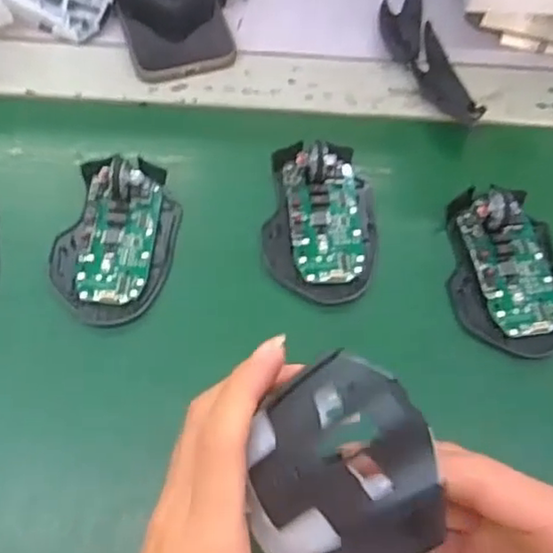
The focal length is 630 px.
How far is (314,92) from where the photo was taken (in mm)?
482

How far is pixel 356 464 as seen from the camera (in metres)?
0.21

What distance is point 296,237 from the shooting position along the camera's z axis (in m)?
0.42

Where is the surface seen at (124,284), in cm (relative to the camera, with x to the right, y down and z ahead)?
(-9.6, 0.6, 39.2)

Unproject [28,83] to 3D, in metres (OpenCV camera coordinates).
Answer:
(-0.184, -0.140, 0.468)

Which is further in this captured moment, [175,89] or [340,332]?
[175,89]

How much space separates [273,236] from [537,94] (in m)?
0.24

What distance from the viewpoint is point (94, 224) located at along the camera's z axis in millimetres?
409

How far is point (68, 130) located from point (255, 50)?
0.16m

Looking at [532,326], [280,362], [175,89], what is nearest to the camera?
[280,362]

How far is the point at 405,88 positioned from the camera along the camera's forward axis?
1.612 ft

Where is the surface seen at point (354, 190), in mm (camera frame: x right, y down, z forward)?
(51, -56, 439)

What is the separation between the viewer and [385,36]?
503mm

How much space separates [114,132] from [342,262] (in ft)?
0.73

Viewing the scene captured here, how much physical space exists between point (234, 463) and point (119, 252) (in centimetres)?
21.5

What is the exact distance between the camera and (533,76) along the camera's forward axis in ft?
1.65

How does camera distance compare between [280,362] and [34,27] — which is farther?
[34,27]

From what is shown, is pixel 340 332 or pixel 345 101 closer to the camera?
pixel 340 332

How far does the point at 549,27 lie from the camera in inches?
19.89

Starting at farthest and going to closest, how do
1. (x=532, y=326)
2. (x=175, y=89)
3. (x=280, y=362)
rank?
(x=175, y=89) → (x=532, y=326) → (x=280, y=362)

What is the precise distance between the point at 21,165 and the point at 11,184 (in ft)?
0.06

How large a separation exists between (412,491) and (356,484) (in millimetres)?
17

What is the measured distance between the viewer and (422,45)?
50.8 cm
